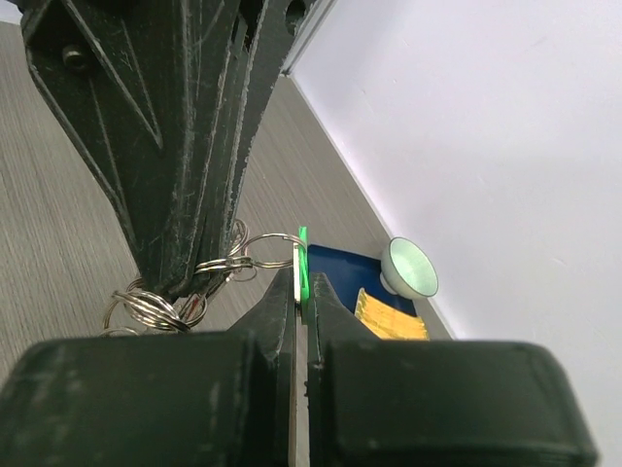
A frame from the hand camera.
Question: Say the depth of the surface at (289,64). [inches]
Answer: Roughly 35.6 inches.

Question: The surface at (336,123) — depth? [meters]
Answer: It's 0.846 meters away.

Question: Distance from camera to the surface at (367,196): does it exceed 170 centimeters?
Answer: No

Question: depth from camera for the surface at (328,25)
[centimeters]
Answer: Somewhere near 82.4 centimeters.

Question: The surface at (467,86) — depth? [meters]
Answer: About 0.641 meters from the camera.

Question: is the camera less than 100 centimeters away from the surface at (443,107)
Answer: Yes

